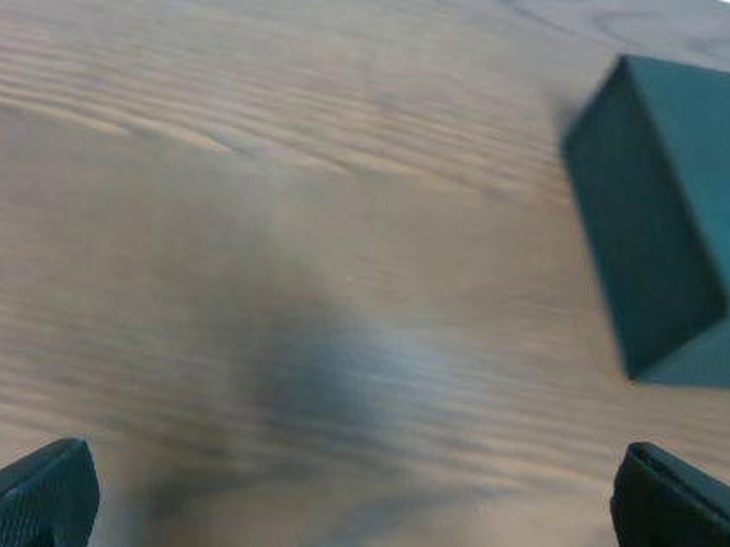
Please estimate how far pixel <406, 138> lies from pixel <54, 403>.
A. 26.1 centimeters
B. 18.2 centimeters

A

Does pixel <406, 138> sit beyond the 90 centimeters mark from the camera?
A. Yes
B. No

B

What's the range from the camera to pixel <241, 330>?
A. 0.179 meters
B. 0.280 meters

B

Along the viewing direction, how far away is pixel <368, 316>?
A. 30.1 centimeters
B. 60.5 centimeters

A

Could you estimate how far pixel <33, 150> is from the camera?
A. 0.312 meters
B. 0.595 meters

A

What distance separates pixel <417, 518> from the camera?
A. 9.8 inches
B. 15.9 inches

A

